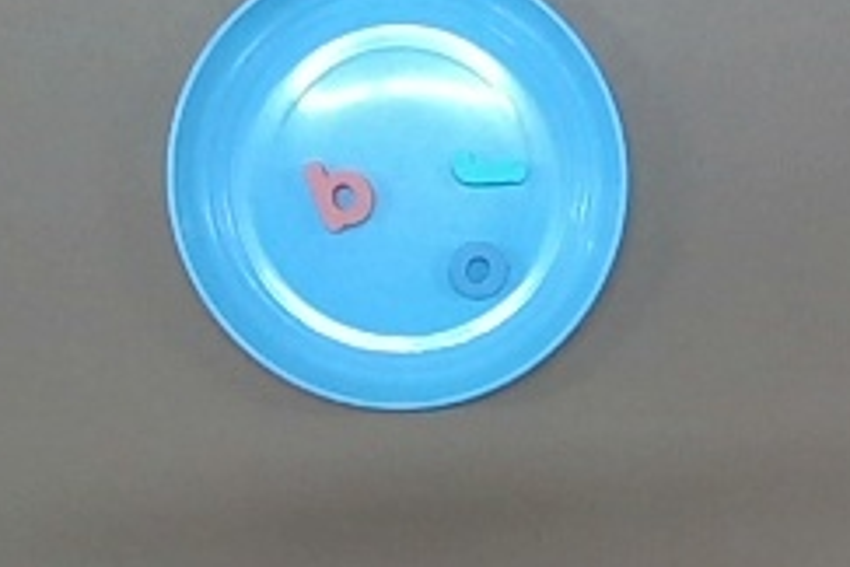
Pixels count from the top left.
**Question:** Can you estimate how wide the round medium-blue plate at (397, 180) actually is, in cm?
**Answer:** 19.9

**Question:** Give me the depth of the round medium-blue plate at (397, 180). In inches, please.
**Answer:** 23.6

